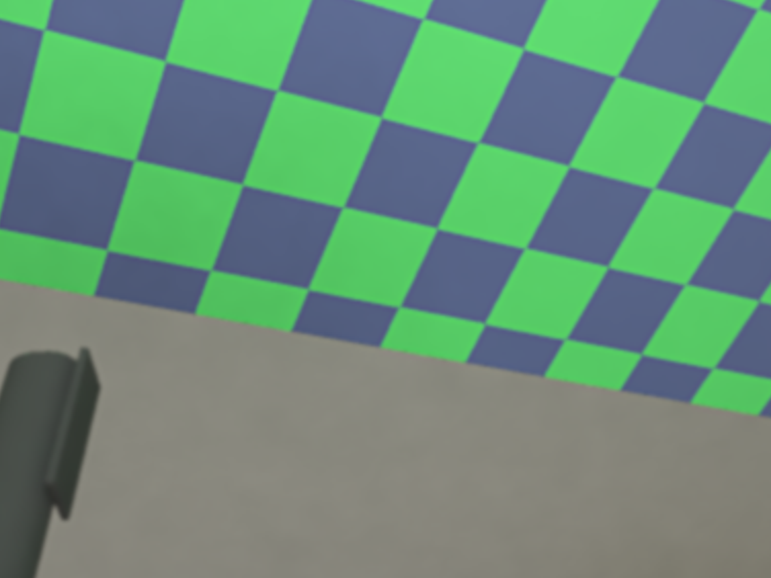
1. To center the gripper on the spot at pixel column 150, row 298, go left or right?
Left.
2. What advance is still needed to bring the fingertips level with the spot at pixel column 150, row 298 in inches?
Around 8.6in.
